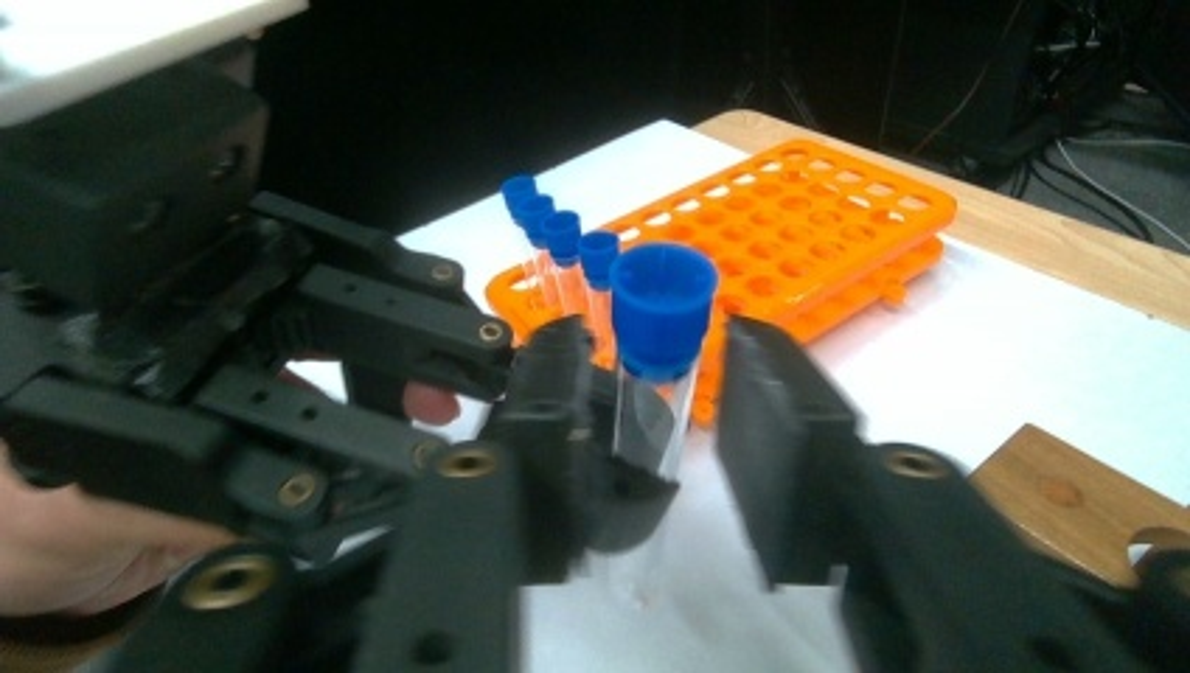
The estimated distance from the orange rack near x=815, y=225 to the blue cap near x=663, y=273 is 0.27 m.
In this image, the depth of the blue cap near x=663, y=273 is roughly 0.10 m.
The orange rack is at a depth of 0.33 m.
